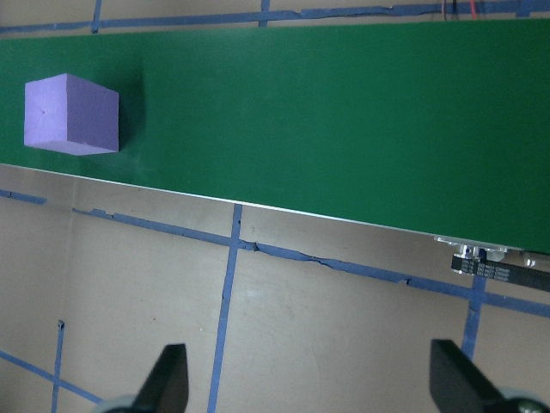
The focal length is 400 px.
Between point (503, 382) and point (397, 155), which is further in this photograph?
point (503, 382)

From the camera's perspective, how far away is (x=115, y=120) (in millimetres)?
397

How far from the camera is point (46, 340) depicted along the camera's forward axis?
0.55 meters

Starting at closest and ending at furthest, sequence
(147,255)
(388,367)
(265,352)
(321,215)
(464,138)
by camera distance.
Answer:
(464,138), (321,215), (388,367), (265,352), (147,255)

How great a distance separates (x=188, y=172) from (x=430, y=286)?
240 mm

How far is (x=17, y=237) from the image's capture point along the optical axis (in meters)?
0.58

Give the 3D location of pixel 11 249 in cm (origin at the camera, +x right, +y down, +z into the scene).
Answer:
(-39.4, 6.4, 58.5)

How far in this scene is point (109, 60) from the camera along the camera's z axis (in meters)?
0.41

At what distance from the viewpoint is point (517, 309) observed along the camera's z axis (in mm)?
325

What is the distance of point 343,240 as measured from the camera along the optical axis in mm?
383

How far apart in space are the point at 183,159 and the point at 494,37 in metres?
0.27

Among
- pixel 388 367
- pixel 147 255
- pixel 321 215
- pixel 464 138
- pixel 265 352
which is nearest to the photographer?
pixel 464 138

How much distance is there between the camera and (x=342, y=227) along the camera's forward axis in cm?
38.3

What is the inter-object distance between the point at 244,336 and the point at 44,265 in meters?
0.32

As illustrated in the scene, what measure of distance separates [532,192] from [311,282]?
0.686 feet

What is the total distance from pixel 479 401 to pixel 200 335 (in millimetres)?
381

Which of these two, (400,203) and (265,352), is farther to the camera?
(265,352)

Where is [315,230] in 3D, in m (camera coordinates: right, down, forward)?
(0.037, 0.024, 0.394)

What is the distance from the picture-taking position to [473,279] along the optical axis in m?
0.34

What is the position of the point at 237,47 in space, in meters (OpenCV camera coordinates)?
(-0.036, -0.138, 0.347)

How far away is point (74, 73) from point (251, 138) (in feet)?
0.76

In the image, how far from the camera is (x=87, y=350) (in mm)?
523

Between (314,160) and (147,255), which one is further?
(147,255)
